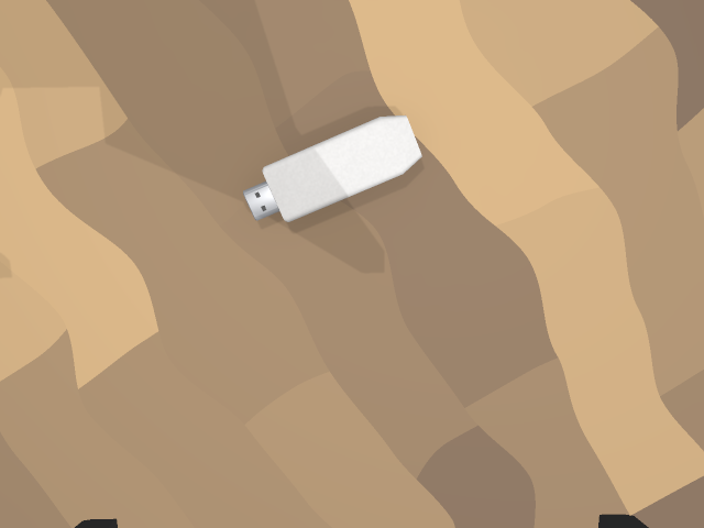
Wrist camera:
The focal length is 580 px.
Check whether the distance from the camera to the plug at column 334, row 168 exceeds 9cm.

Yes.

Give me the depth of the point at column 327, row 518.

17.2cm.

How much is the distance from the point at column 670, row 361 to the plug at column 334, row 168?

10.6cm.

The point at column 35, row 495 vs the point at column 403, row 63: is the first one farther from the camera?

Yes.

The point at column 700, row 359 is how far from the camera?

16.1cm.

